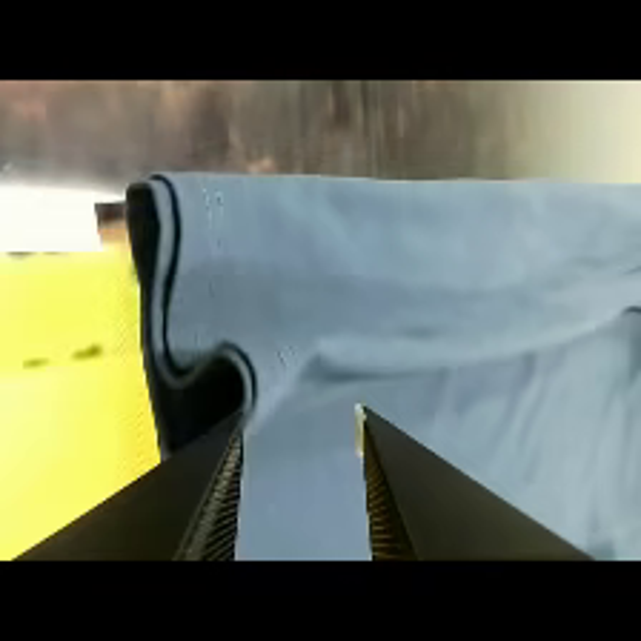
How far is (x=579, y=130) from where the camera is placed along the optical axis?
61.5 cm

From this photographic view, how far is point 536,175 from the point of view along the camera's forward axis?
0.551 metres

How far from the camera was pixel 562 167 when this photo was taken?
1.929 feet

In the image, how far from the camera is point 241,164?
0.358 metres

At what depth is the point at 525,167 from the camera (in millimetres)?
537

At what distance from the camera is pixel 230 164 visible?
1.162ft
